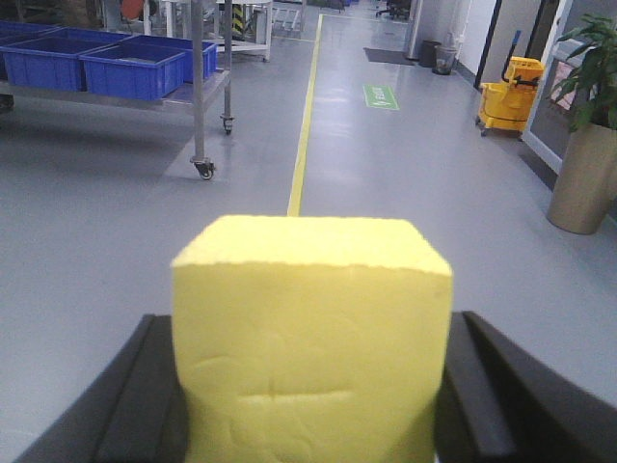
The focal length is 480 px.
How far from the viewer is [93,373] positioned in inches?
51.85

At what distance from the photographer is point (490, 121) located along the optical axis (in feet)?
10.907

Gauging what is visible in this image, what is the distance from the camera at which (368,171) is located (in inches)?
105.36

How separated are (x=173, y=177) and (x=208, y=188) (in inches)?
8.28

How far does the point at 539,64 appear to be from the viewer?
10.533 feet

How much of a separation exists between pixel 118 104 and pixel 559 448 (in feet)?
7.675

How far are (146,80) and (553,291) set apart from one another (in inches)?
74.67

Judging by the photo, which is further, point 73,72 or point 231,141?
point 231,141

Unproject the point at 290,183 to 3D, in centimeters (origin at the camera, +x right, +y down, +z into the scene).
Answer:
(-7.5, -16.0, 244.4)

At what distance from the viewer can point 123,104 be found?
2.169m

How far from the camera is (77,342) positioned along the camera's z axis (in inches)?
55.39

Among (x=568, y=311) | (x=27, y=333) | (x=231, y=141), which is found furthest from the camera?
(x=231, y=141)

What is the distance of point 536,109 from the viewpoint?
9.490 ft

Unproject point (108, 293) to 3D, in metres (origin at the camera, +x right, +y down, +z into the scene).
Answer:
(-0.656, 0.264, 1.598)

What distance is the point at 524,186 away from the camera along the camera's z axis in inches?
104.75

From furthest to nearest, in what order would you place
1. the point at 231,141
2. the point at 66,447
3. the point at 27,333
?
1. the point at 231,141
2. the point at 27,333
3. the point at 66,447

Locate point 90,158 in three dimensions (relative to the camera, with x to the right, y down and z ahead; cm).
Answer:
(-111.6, -29.1, 248.9)

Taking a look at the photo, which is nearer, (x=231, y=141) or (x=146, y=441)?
(x=146, y=441)

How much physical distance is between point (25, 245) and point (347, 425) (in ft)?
6.551

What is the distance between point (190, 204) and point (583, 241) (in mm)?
1809

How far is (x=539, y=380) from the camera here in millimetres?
83

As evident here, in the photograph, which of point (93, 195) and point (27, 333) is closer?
point (27, 333)

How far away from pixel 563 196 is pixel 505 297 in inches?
30.50
